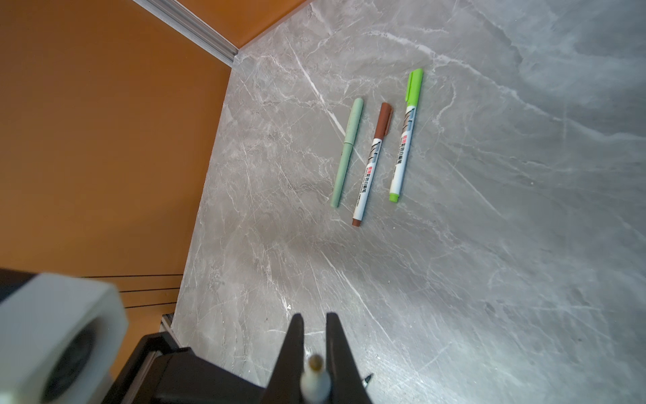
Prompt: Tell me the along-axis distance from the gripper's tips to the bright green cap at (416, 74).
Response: about 21.7cm

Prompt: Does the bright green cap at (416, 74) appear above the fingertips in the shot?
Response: yes

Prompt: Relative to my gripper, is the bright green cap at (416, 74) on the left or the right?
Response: right

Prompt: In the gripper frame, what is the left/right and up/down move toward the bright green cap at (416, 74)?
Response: 10.8cm to the right and 8.9cm up

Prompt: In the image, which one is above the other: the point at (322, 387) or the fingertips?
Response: the fingertips

